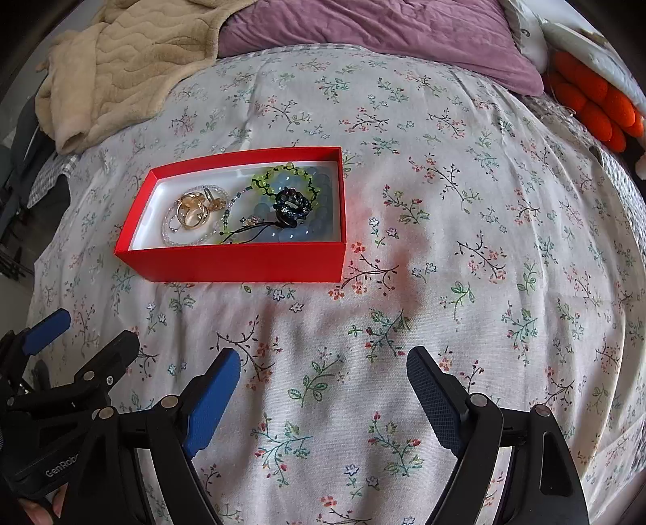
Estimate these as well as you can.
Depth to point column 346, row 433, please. 5.9 inches.
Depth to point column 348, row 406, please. 6.1 inches.
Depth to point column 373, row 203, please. 8.7 inches.
